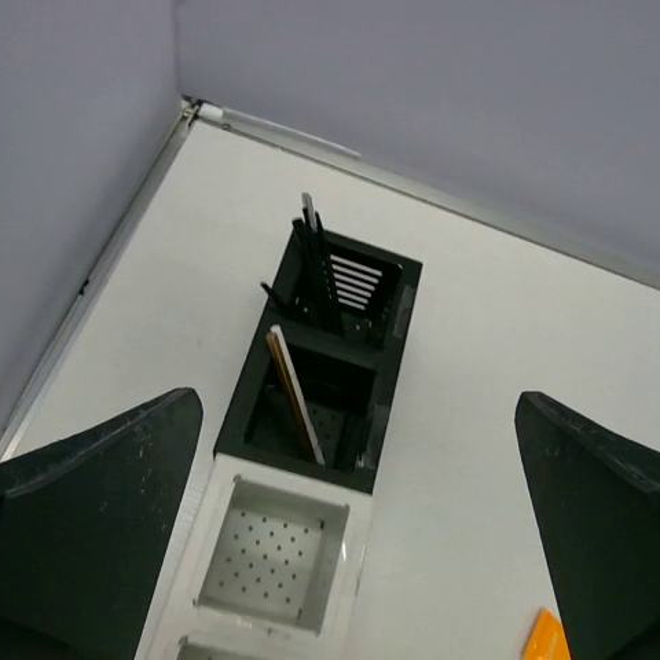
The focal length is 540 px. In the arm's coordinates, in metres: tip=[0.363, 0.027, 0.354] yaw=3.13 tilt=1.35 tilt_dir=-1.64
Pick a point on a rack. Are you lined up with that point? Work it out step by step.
Rack: at (336, 348)
Going straight down, the gripper lands at: (272, 531)
Gap right in the image ≈ 0.026 m
Gap up in the image ≈ 0.112 m
Image right, in the arm's axes = (cos(yaw), sin(yaw)) = (cos(3.13), sin(3.13)) = (-1.000, 0.012)
Image up, in the arm's axes = (-sin(yaw), cos(yaw)) = (-0.012, -1.000)
Move = gap right * image right + gap up * image up = 0.026 * (-1.000, 0.012) + 0.112 * (-0.012, -1.000) = (-0.027, -0.112) m
Goal = tip + move = (0.363, 0.027) + (-0.027, -0.112) = (0.336, -0.085) m
Distance to move = sqrt((-0.027)^2 + (-0.112)^2) = 0.115 m
Lined up (within 0.02 m)? 0.115 >= 0.02, so no
